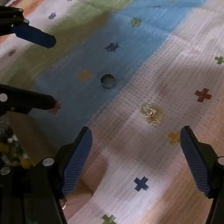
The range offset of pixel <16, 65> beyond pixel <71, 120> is 6 centimetres.
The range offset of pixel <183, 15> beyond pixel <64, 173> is 13 centimetres.
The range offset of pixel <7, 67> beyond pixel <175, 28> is 5 centimetres.
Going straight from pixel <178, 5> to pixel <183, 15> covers 4 centimetres.
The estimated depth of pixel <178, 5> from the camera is 22 centimetres.
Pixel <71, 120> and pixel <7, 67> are 19 centimetres apart.
